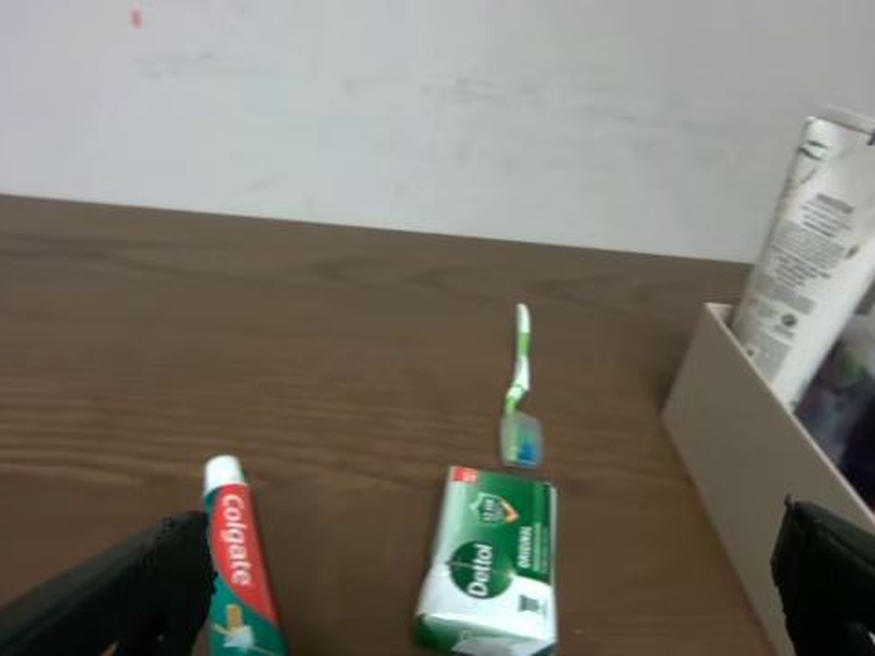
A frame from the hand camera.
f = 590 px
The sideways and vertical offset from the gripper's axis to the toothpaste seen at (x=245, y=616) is 3.6 inches to the left and 5.1 inches down.
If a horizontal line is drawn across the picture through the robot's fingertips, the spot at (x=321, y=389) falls above it.
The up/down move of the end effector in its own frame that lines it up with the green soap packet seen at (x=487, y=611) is 5.2 inches down.
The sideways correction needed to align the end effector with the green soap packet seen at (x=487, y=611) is 0.1 inches to the right.
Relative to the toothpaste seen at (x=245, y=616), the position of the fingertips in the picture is higher.
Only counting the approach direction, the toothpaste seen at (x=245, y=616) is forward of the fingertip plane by 3.3 inches.
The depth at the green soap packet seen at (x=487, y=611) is 9.2 inches.
